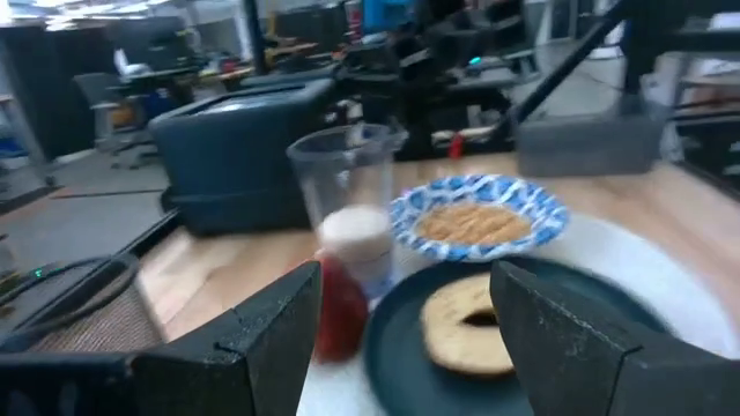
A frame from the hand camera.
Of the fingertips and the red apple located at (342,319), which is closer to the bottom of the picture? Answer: the red apple located at (342,319)
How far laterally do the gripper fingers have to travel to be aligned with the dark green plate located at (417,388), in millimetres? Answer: right by 18
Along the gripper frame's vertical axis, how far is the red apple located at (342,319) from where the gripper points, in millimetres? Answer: down by 115
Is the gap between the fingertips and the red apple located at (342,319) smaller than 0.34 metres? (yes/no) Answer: yes
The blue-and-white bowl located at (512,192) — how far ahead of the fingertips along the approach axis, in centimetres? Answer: 33.3
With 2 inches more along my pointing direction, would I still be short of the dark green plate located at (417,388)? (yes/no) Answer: yes
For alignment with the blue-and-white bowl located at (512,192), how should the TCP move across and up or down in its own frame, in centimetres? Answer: right by 15.6; down by 7.6
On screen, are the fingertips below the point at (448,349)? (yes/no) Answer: no
